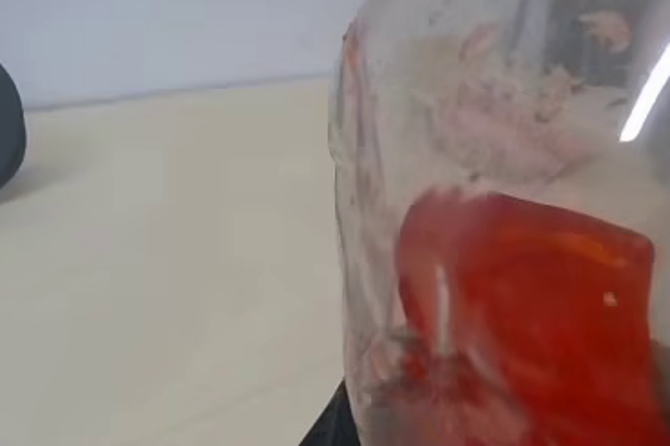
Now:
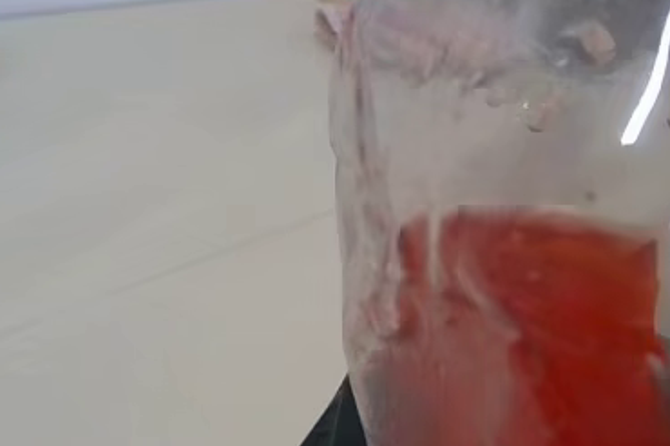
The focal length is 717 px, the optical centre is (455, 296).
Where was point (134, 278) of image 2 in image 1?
[217, 398]
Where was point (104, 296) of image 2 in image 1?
[186, 418]
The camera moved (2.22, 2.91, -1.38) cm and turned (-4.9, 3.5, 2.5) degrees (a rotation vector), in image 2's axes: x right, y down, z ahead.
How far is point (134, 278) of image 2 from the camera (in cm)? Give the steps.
Match in image 1: (217, 398)
Lens distortion: small
Corrected for the turn = (217, 398) rotated by (4.9, -3.5, -2.5) degrees = (173, 349)
Disparity in y = 349 − 278 = 71 px
Pixels from centre = 349 − 296 = 53 px
Depth = (focal length × move down − pixels from centre × move ahead) ÷ disparity = (717 × 2.91 − 53 × (-1.38)) ÷ 71 = (2086.47 − (-73.14)) ÷ 71 = 2159.61 ÷ 71 = 30.4 cm
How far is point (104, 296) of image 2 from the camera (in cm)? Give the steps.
Match in image 1: (186, 418)
Lens distortion: small
Corrected for the turn = (186, 418) rotated by (4.9, -3.5, -2.5) degrees = (143, 371)
Disparity in y = 371 − 296 = 75 px
Pixels from centre = 371 − 296 = 75 px
Depth = (focal length × move down − pixels from centre × move ahead) ÷ disparity = (717 × 2.91 − 75 × (-1.38)) ÷ 75 = (2086.47 − (-103.5)) ÷ 75 = 2189.97 ÷ 75 = 29.2 cm
